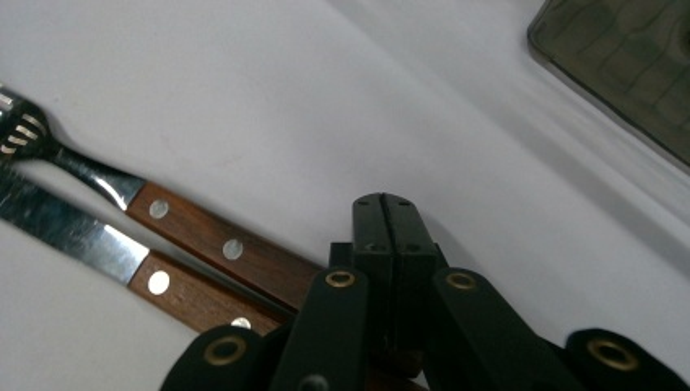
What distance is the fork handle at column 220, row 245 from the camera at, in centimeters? 9.1cm
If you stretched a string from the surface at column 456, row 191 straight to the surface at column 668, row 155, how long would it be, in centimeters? 7.3cm
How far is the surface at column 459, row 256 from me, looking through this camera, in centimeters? 10.9cm
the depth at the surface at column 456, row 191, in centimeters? 11.5cm
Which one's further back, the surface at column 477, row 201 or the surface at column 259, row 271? the surface at column 477, row 201
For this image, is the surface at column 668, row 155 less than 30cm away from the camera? yes
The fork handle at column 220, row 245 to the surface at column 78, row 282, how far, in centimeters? 5.4cm
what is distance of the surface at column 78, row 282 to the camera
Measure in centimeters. 10.7cm
